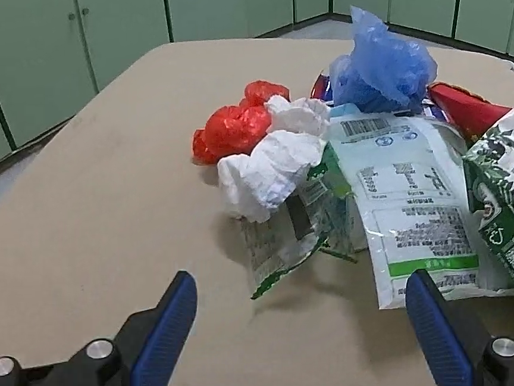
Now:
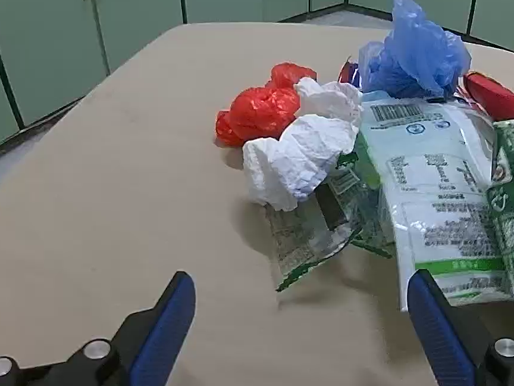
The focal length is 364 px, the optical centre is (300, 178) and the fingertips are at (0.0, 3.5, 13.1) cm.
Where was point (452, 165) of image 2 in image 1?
[420, 173]
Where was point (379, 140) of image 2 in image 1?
[349, 153]
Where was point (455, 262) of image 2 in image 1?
[428, 261]
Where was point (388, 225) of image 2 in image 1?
[358, 231]
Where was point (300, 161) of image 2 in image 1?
[270, 175]
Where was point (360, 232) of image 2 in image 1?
[326, 240]
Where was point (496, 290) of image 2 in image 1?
[471, 286]
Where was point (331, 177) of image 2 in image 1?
[302, 188]
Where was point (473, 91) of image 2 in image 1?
[438, 101]
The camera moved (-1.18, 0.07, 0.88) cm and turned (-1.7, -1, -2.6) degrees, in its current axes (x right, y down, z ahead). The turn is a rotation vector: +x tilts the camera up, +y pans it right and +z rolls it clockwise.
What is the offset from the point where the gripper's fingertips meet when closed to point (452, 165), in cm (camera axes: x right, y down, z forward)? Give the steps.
Match in image 1: (420, 173)
Lens distortion: too large to triangulate
Depth ~ 17.7 cm
Right of the camera ~ 7.8 cm
Down from the camera ~ -0.6 cm
From the fingertips = (right, down, depth) - fingertips = (7.8, -0.6, 17.7) - (0.0, 3.5, 13.1) = (7.8, -4.1, 4.6) cm
Between the fingers? no
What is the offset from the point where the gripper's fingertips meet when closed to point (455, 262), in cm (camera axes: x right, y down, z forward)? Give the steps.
Match in image 1: (428, 261)
Lens distortion: too large to triangulate
Depth ~ 14.1 cm
Right of the camera ~ 6.5 cm
Down from the camera ~ 3.6 cm
From the fingertips = (right, down, depth) - fingertips = (6.5, 3.6, 14.1) - (0.0, 3.5, 13.1) = (6.5, 0.1, 1.0) cm
Between the fingers? no
